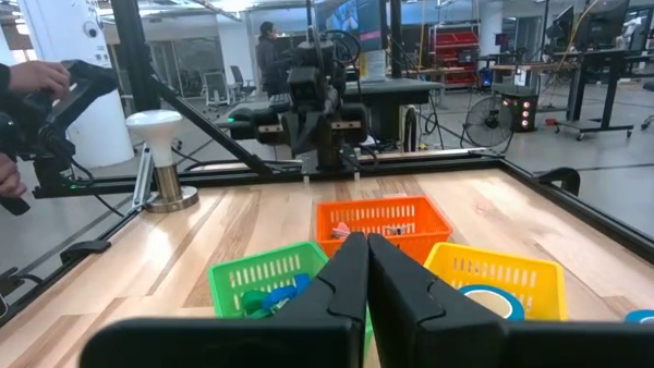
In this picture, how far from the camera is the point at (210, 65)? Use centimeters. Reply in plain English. The estimated depth of the point at (210, 65) from the camera is 402.1cm.
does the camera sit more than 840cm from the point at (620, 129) No.
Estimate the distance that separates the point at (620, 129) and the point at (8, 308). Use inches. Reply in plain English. distance from the point at (620, 129) to the point at (8, 308) is roughly 178.2in
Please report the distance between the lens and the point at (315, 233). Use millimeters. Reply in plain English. The point at (315, 233) lies at roughly 532mm from the camera.
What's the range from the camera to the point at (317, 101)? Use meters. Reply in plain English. From the viewpoint of this photo, the point at (317, 101) is 0.557m away.
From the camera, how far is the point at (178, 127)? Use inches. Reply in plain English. The camera sees the point at (178, 127) at a depth of 25.4in.
